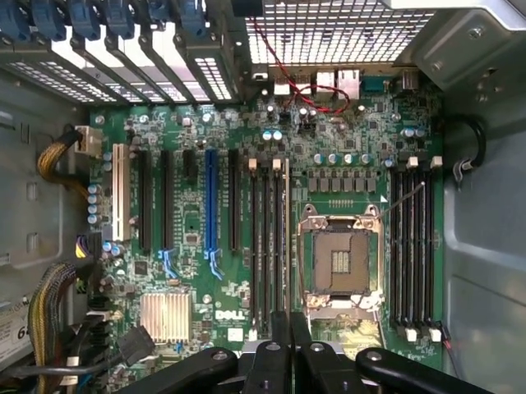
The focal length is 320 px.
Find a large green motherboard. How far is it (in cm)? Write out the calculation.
Location: (255, 197)
Endpoints: (105, 249), (441, 230)
Size in the image = sqrt((441 - 105)^2 + (249 - 230)^2) = 337 px
Real size: about 30.3 cm
Distance = focal length * real size / size in the image = 320 * 30.3 / 337 = 28.8 cm
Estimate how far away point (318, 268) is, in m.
0.291
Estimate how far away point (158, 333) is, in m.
0.290
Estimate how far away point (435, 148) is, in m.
0.288
